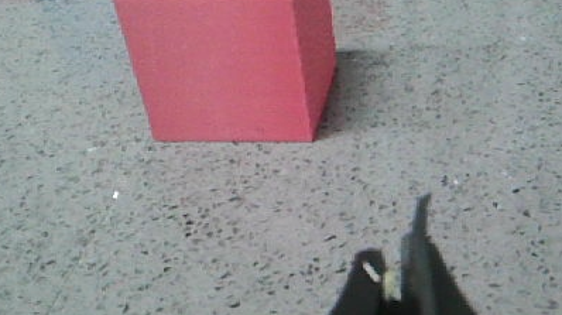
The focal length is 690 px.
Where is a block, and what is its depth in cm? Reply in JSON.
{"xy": [225, 14], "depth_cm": 23.4}
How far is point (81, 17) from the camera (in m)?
0.376
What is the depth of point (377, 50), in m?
0.319
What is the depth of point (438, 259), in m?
0.108
